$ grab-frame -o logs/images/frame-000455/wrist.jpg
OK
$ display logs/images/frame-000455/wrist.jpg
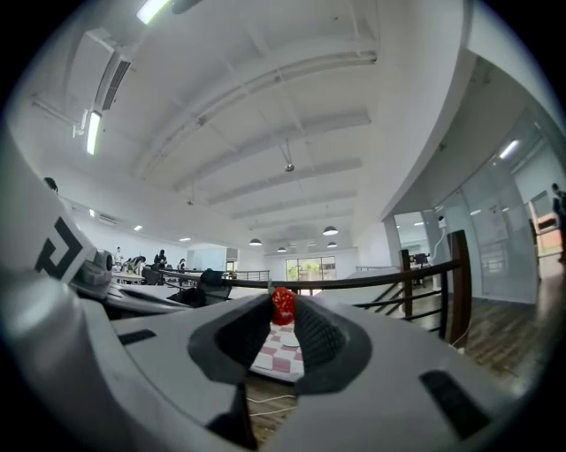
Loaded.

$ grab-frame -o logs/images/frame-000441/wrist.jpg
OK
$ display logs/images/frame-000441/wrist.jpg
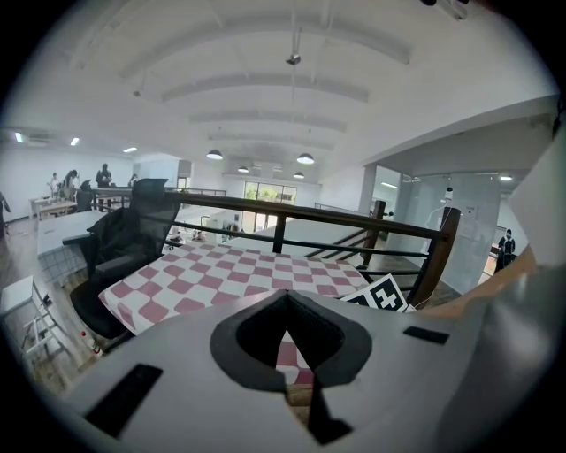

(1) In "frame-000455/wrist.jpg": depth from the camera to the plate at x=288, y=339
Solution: Around 0.62 m
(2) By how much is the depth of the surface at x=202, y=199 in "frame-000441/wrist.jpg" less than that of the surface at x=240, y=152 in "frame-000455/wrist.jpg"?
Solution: 1.92 m
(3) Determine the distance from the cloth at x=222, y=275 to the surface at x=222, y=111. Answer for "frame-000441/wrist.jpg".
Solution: Around 4.91 m
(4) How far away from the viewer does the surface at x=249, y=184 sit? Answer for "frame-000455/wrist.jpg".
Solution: Around 4.17 m
